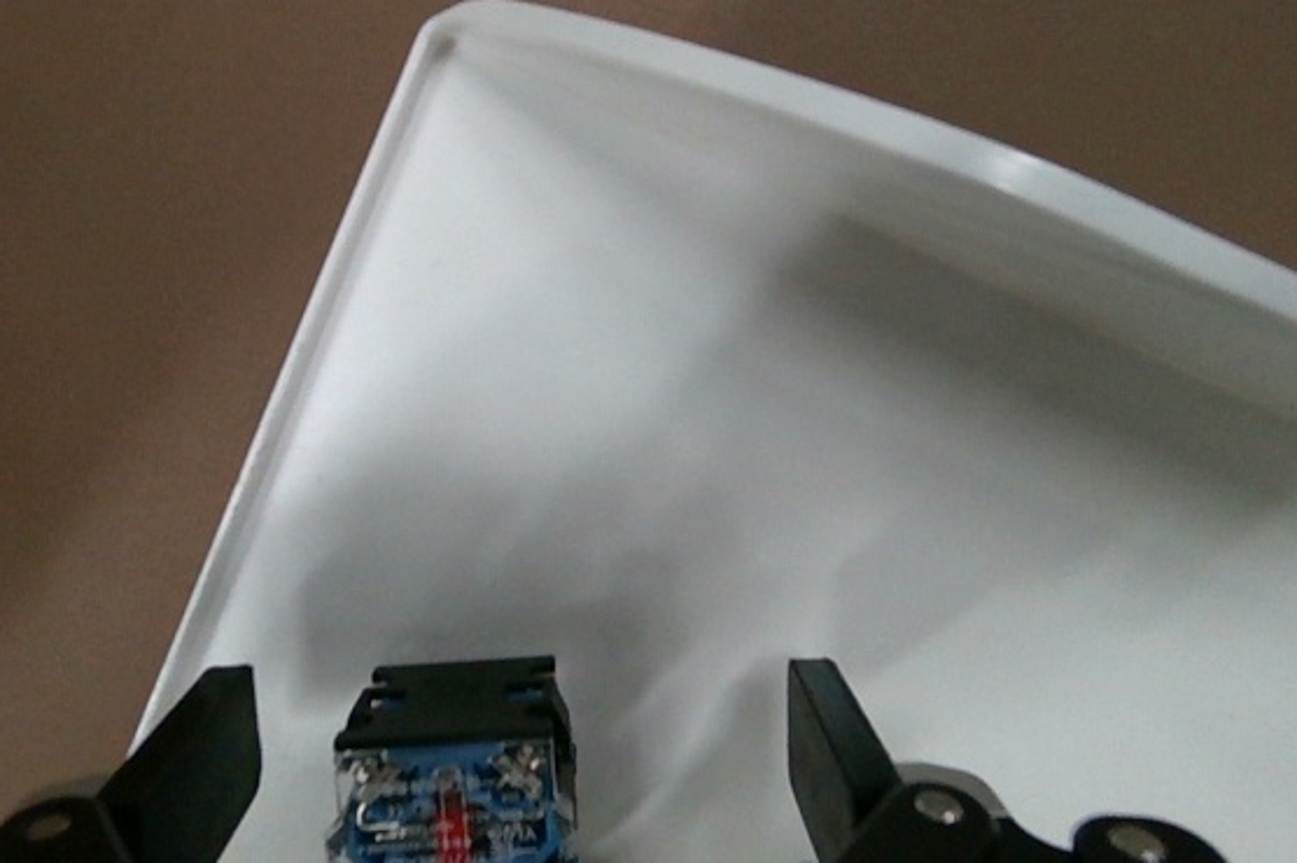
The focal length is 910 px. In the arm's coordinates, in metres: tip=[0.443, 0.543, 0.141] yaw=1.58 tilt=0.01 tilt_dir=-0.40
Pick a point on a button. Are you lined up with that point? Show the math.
Button: pixel (453, 803)
Going straight down, the gripper lands at: (534, 576)
Error right in the picture ~ -0.013 m
Error up in the picture ~ -0.026 m
Picture right, in the arm's axes = (cos(yaw), sin(yaw)) = (cos(1.58), sin(1.58)) = (-0.009, 1.000)
Picture up, in the arm's axes = (-sin(yaw), cos(yaw)) = (-1.000, -0.009)
Move = error right * picture right + error up * picture up = -0.013 * (-0.009, 1.000) + (-0.026) * (-1.000, -0.009) = (0.026, -0.013) m
Target = tip + move = (0.443, 0.543) + (0.026, -0.013) = (0.469, 0.530) m
Length of the move = sqrt(0.026**2 + (-0.013)**2) = 0.029 m
Lined up (within 0.02 m)? 0.029 >= 0.02, so no
